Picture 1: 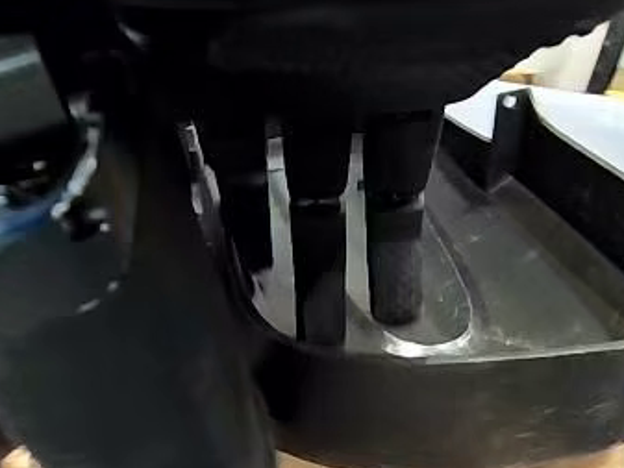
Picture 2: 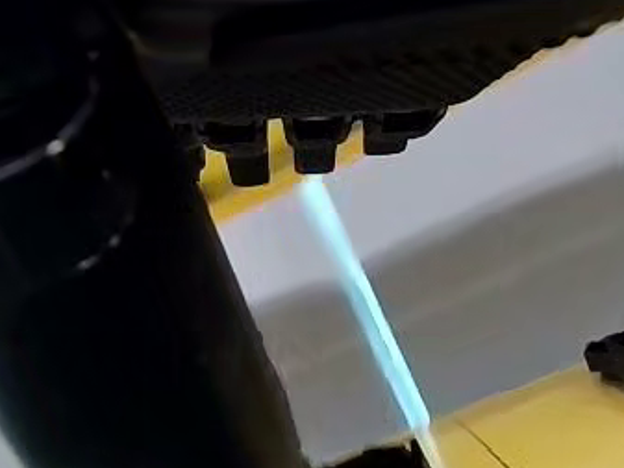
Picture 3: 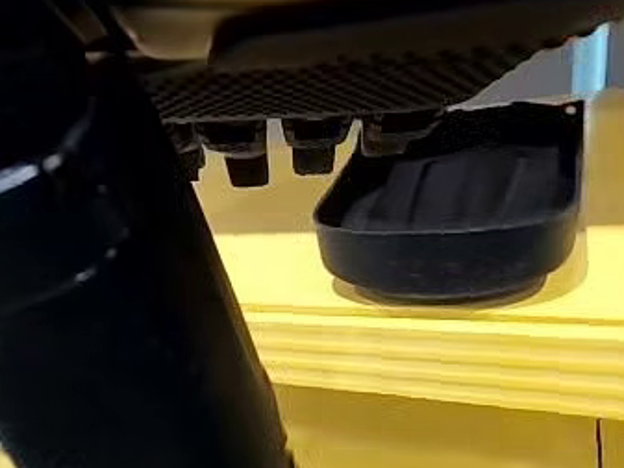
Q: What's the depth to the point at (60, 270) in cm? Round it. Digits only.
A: 5
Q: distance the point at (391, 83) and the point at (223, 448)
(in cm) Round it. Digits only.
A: 5
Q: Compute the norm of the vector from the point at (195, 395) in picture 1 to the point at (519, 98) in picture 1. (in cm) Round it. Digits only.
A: 19
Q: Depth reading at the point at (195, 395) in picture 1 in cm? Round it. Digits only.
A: 6
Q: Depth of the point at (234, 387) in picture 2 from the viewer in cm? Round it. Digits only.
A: 7
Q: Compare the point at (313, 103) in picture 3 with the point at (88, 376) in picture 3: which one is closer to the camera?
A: point at (88, 376) in picture 3
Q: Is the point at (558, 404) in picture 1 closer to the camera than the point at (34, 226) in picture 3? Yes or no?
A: no
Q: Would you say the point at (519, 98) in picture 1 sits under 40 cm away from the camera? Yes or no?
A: yes
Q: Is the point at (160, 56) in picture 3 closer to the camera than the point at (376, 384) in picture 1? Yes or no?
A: yes
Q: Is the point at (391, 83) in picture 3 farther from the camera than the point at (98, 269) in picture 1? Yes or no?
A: yes
